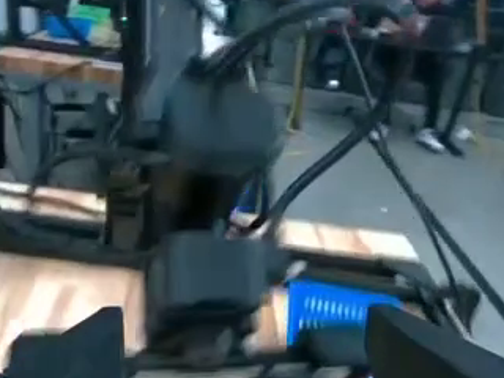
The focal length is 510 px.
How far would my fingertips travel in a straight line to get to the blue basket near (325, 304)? Roughly 42.9 centimeters
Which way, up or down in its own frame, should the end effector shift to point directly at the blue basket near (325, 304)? Down
